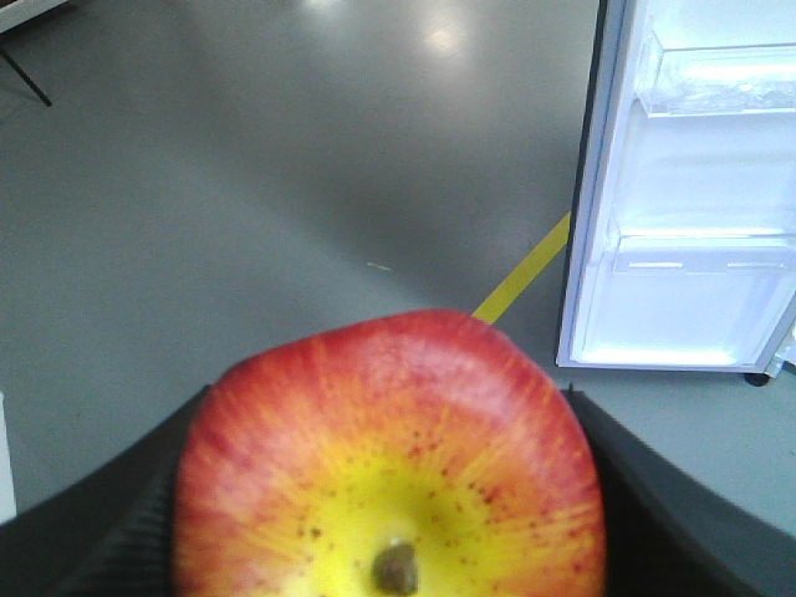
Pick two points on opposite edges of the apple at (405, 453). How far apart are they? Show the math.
Real size ≈ 5.9 cm
Endpoints: (183, 453), (590, 453)
Size in pixels = 590 - 183 = 407 px
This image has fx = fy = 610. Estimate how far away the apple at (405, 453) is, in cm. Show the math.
Distance = focal length × real size / size in pixels = 610 × 5.9 / 407 = 8.8 cm
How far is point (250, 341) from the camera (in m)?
1.455
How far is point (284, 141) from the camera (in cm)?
200.8
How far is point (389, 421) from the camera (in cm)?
8.9
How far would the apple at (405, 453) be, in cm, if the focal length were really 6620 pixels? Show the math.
Distance = focal length × real size / size in pixels = 6620 × 5.9 / 407 = 96.0 cm
